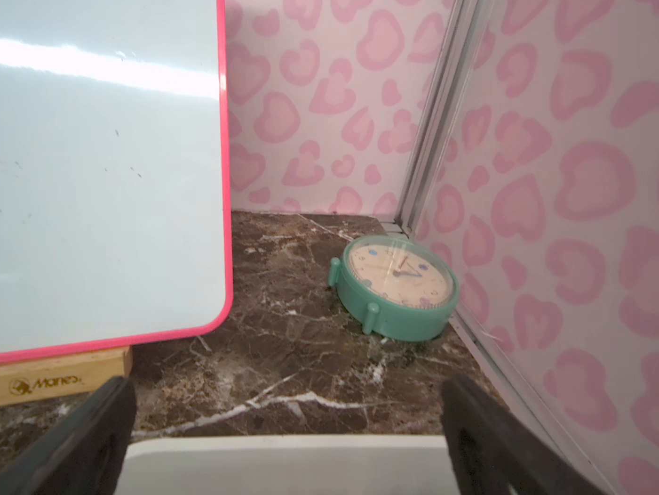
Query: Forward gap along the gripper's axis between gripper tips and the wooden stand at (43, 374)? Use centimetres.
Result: 6.4 cm
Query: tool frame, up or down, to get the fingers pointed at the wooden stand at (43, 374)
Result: Down
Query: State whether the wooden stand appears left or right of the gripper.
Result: Left
